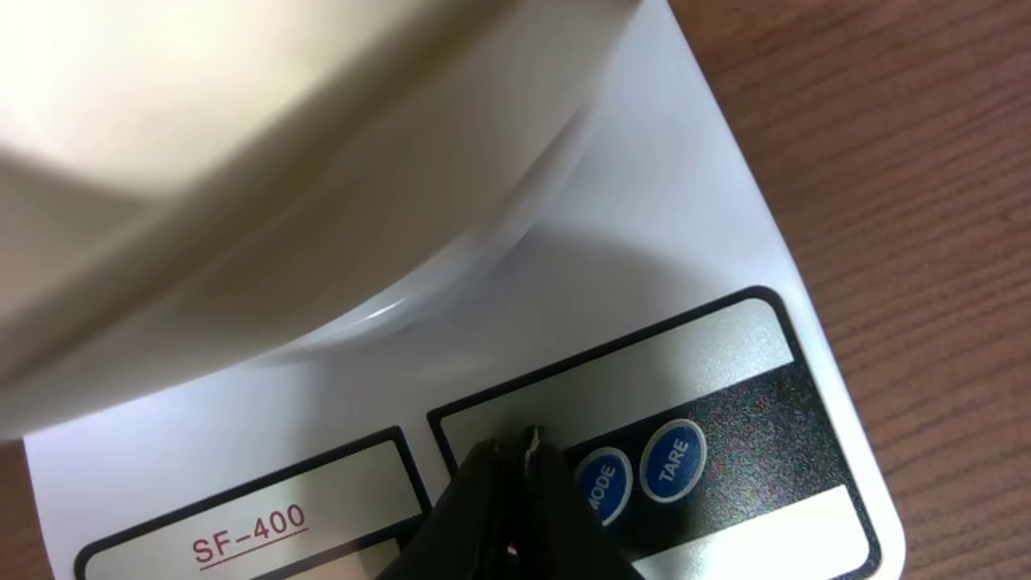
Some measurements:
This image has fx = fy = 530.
Prompt: will need to grip the blue TARE button seen at (674, 451), how wide is it
Give it in cm.
Response: Maybe 1.0 centimetres.

